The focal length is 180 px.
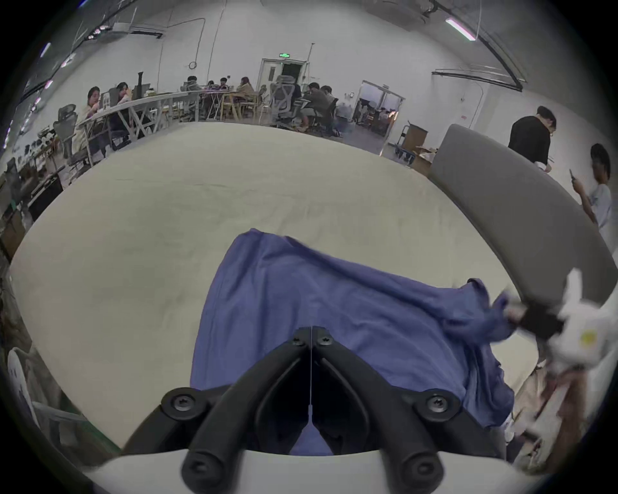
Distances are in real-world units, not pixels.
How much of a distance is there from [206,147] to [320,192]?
0.533m

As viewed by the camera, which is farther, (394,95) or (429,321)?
(394,95)

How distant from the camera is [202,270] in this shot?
0.246 metres

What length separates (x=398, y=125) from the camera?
18.169ft

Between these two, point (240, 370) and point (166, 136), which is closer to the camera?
point (240, 370)

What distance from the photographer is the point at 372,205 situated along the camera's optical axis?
0.520 meters

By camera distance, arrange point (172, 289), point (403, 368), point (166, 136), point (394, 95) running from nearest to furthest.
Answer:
point (403, 368) < point (172, 289) < point (166, 136) < point (394, 95)

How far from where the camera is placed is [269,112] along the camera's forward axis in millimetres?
2932

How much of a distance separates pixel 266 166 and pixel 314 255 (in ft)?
1.315

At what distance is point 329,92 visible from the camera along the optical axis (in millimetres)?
3129

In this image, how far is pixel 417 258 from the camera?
0.390m

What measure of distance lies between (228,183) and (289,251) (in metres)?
0.277

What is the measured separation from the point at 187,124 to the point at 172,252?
130.1 centimetres

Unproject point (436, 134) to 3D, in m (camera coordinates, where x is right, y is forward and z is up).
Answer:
(5.350, 5.493, 4.730)

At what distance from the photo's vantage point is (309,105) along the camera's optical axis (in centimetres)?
318.0

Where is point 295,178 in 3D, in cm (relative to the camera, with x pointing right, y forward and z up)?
(-4.1, 52.6, 20.8)

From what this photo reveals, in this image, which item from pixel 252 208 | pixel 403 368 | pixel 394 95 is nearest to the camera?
pixel 403 368

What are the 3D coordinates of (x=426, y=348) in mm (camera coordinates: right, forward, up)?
(144, 172, -123)

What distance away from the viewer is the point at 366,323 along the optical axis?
7.56 inches

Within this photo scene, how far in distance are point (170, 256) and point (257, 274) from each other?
0.502 feet

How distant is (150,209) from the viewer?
30.1 centimetres

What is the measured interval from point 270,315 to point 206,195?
1.056ft

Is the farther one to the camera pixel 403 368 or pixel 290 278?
pixel 290 278
